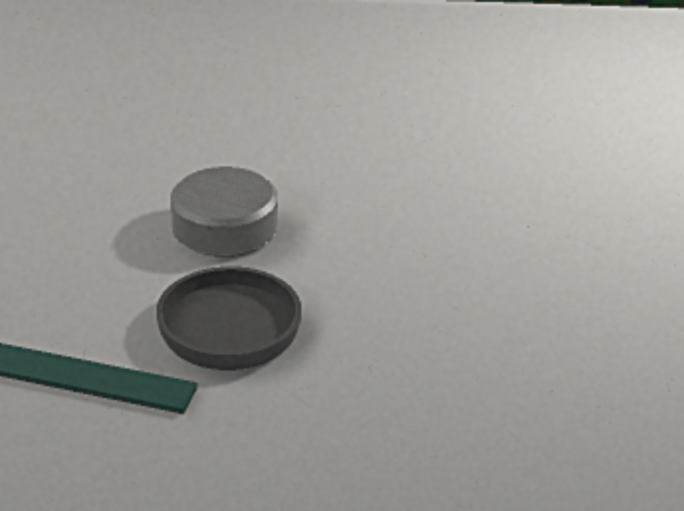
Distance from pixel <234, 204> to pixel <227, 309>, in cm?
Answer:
Roughly 9.8 cm.
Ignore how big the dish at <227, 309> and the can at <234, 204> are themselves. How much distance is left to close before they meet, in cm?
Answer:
Roughly 3.2 cm.
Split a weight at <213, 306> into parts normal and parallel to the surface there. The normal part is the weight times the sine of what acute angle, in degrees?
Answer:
Roughly 90°.
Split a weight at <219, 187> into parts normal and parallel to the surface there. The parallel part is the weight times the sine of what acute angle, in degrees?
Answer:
Roughly 0°.
